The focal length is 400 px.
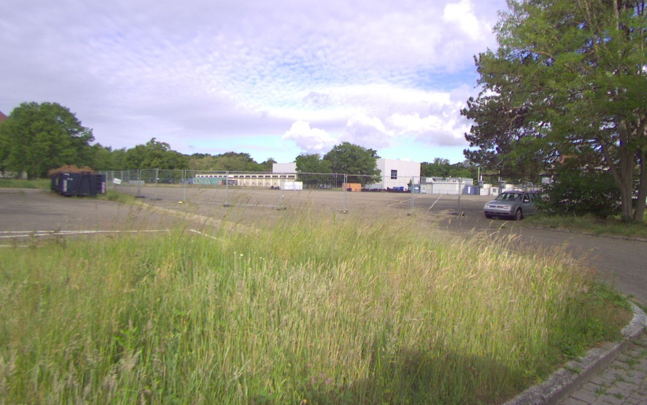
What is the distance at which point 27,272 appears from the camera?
4287mm

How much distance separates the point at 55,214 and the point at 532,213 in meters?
20.0

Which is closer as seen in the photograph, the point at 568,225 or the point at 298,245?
the point at 298,245

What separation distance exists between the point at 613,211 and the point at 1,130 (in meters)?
91.3

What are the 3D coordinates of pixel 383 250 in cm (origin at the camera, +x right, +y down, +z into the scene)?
(80, 60, 529)

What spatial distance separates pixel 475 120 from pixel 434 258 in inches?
794

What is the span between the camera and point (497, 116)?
23.2 m

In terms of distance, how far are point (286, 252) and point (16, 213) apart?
41.2 feet

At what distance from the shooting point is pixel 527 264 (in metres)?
6.27

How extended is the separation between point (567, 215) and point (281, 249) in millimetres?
16570

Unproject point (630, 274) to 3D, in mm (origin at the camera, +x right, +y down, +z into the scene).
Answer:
(5809, 1304, 7384)

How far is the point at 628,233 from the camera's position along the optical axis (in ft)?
45.1

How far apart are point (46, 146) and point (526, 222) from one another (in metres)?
69.5

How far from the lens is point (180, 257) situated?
16.3ft

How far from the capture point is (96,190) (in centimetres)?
2687

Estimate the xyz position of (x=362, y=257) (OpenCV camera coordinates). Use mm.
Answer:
(626, 818, 6309)

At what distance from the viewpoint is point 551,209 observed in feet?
60.6

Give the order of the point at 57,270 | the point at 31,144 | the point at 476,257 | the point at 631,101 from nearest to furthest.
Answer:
the point at 57,270 < the point at 476,257 < the point at 631,101 < the point at 31,144

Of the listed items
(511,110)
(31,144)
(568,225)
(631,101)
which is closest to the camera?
(631,101)

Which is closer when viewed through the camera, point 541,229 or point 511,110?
point 541,229

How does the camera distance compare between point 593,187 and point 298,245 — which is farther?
point 593,187

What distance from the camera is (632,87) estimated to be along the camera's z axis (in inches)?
512

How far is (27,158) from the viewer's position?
6225 cm
